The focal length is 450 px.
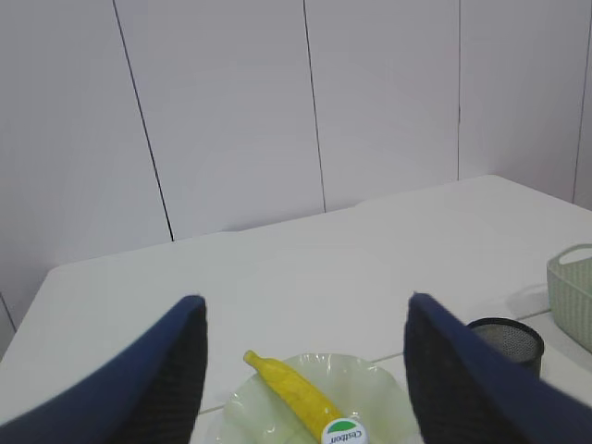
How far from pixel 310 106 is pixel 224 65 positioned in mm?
220

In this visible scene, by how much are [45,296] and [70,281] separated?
0.187ft

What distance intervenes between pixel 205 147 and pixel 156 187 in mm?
147

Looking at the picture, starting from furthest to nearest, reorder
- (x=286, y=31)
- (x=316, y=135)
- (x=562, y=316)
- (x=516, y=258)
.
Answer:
(x=316, y=135) → (x=286, y=31) → (x=516, y=258) → (x=562, y=316)

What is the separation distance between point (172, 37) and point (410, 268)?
0.675 m

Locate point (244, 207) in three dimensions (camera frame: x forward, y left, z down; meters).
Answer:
(1.130, 0.130, 0.002)

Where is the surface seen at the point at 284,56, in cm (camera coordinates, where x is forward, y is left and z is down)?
(102.9, 2.8, -33.8)

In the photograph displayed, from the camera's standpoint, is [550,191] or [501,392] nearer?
[501,392]

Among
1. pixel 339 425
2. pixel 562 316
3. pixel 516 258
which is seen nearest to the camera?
pixel 339 425

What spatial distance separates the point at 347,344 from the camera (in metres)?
0.680

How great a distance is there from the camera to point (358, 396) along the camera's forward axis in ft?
1.813

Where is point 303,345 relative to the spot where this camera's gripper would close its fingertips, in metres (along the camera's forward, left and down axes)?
(0.569, -0.008, 0.178)

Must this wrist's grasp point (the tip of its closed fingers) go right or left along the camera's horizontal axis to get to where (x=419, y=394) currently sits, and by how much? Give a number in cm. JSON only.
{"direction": "right", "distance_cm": 2.6}

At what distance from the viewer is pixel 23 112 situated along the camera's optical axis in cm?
94.2

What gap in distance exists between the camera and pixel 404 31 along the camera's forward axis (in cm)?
107.8

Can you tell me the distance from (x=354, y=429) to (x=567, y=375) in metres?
0.397

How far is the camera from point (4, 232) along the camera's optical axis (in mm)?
1012

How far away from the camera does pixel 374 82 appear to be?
3.619 feet

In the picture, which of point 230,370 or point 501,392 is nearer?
point 501,392

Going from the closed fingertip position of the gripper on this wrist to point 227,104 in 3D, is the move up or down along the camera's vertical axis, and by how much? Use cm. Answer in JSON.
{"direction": "up", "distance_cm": 26.3}

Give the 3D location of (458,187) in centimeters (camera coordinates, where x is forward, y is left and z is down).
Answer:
(121.3, -42.9, -5.2)

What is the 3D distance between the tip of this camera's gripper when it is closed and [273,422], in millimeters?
480

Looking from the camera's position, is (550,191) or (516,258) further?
(550,191)

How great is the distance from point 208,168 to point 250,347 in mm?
502

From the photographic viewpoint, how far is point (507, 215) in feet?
3.348

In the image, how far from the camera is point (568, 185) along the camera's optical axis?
4.501ft

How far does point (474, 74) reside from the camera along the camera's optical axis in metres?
1.163
